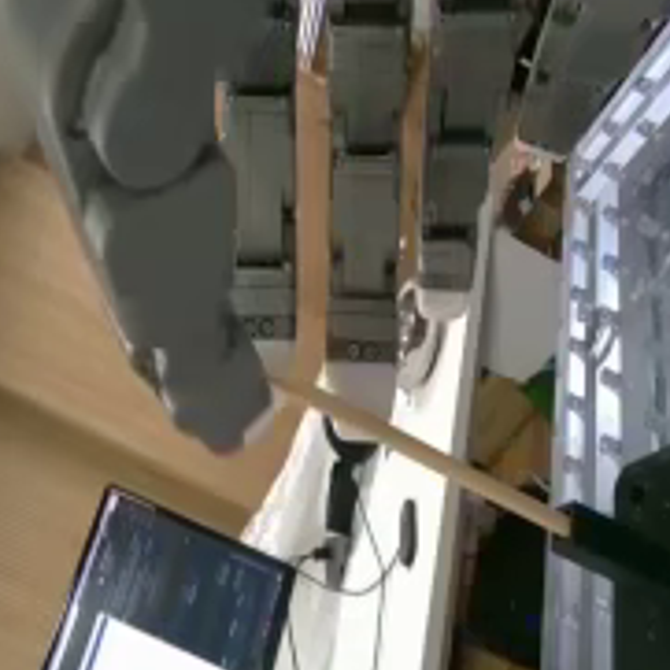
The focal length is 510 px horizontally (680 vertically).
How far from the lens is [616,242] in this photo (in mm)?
256

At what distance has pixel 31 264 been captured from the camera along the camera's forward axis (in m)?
2.542

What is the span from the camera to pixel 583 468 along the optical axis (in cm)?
23.2

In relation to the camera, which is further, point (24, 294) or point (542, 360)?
point (24, 294)

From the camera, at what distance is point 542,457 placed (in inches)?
64.62

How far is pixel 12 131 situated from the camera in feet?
9.126

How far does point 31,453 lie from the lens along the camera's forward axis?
2.381 metres

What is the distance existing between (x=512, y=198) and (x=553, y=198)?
0.165 meters

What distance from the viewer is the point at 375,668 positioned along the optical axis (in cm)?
58.3

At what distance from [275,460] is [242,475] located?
0.166 meters

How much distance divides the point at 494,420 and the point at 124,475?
67.52 inches

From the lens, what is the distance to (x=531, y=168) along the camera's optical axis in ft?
6.482

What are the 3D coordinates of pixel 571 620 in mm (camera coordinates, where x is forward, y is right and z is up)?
(213, 99, -90)

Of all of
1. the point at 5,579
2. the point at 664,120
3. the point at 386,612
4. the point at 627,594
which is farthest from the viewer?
the point at 5,579

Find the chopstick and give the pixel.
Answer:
(427, 453)

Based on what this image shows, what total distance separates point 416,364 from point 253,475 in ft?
6.190

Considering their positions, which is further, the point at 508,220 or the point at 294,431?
the point at 294,431

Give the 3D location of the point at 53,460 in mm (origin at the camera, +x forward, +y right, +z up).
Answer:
(2393, -1323, -446)

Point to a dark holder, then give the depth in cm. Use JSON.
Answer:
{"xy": [620, 553], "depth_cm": 14.9}
